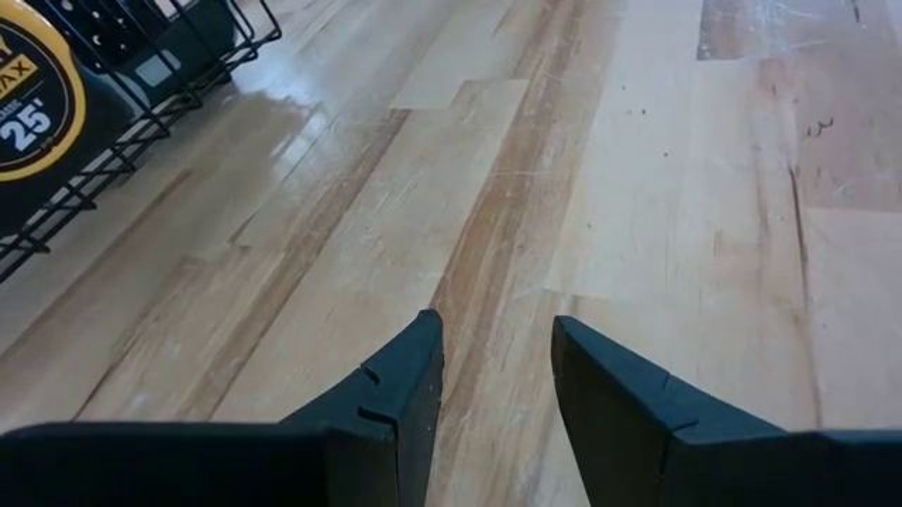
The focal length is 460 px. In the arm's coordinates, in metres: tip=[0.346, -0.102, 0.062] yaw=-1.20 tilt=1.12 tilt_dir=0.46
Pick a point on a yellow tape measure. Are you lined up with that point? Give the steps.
Yellow tape measure: at (42, 86)
Going straight down, the gripper lands at: (519, 434)
Error right in the image ≈ -0.165 m
Error up in the image ≈ 0.107 m
Image right, in the arm's axes = (cos(yaw), sin(yaw)) = (cos(-1.20), sin(-1.20)) = (0.362, -0.932)
Image up, in the arm's axes = (-sin(yaw), cos(yaw)) = (0.932, 0.362)
Move = error right * image right + error up * image up = -0.165 * (0.362, -0.932) + 0.107 * (0.932, 0.362) = (0.040, 0.193) m
Goal = tip + move = (0.346, -0.102) + (0.040, 0.193) = (0.386, 0.091) m
Distance to move = sqrt(0.040^2 + 0.193^2) = 0.197 m
Lined up (within 0.02 m)? 0.197 >= 0.02, so no
